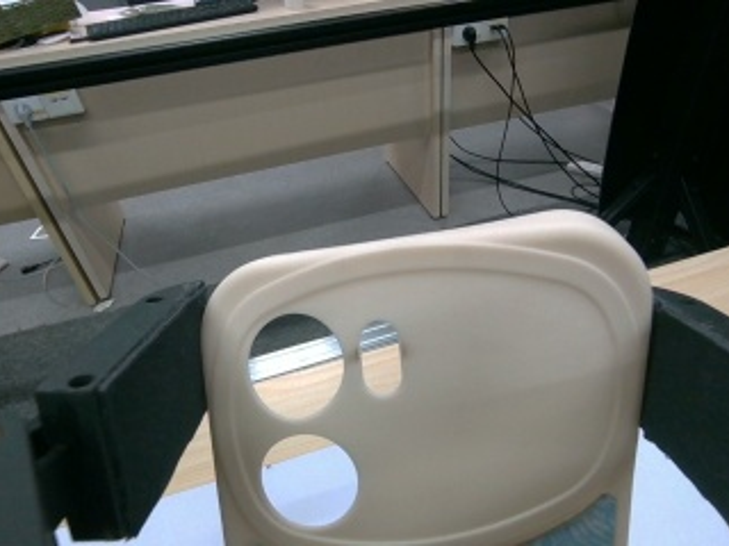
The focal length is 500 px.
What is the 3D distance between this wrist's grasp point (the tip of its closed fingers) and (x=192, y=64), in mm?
887

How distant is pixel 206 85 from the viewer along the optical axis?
53.85 inches

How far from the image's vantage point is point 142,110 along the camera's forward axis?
4.443 ft

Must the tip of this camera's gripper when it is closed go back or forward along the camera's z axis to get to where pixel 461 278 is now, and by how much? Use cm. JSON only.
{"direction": "back", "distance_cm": 2.7}

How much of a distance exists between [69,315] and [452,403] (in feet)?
5.82

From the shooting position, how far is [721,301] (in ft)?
1.54

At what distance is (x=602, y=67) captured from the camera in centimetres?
166.9

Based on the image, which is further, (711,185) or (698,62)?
(711,185)

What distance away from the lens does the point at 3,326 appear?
1.57 metres

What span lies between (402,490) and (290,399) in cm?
34.9

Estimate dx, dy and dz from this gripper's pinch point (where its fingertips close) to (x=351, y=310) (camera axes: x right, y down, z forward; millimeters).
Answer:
(-13, -1, -26)

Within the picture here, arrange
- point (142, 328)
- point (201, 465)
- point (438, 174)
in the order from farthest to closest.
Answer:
point (438, 174) > point (201, 465) > point (142, 328)

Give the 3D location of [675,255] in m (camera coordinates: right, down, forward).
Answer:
(0.920, -0.050, 1.440)

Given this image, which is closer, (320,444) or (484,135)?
(320,444)

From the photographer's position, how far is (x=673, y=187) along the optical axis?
4.283 feet

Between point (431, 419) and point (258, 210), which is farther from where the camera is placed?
point (258, 210)

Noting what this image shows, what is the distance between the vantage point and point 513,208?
1.80 metres

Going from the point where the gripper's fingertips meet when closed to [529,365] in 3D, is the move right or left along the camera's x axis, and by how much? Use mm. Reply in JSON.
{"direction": "right", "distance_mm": 19}

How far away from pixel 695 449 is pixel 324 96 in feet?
5.01

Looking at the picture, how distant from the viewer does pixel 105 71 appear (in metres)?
0.83

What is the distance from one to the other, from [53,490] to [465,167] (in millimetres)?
2143

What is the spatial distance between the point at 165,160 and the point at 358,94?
613 millimetres

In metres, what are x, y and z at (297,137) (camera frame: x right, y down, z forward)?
(-0.210, -0.425, 1.553)

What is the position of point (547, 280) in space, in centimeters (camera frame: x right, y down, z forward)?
(3.2, 0.1, 8.6)

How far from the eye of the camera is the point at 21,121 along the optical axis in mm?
1267

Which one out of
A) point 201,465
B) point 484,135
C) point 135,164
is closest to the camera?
point 201,465

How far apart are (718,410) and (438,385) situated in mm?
44
